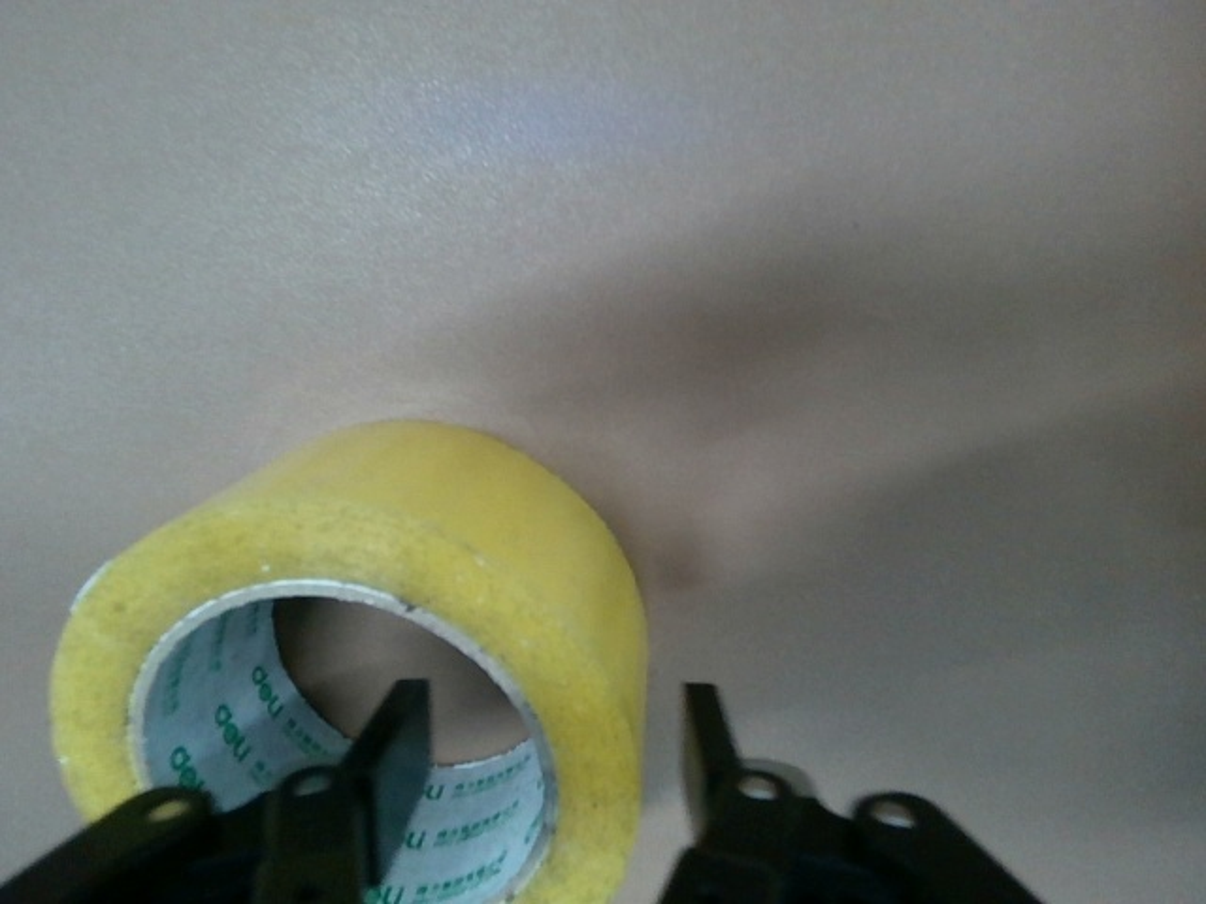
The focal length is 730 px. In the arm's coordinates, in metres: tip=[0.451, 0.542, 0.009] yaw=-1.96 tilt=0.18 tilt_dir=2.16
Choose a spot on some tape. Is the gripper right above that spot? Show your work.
Tape: at (434, 526)
Where the gripper would land: (559, 720)
Error right in the image: about -0.014 m
Error up in the image: about 0.058 m
Image right, in the arm's axes = (cos(yaw), sin(yaw)) = (cos(-1.96), sin(-1.96)) = (-0.379, -0.925)
Image up, in the arm's axes = (-sin(yaw), cos(yaw)) = (0.925, -0.379)
Move = error right * image right + error up * image up = -0.014 * (-0.379, -0.925) + 0.058 * (0.925, -0.379) = (0.059, -0.009) m
New position = tip + move = (0.451, 0.542) + (0.059, -0.009) = (0.510, 0.533) m
Distance to move = sqrt(0.059^2 + (-0.009)^2) = 0.060 m
Lined up (within 0.02 m)? 0.060 >= 0.02, so no
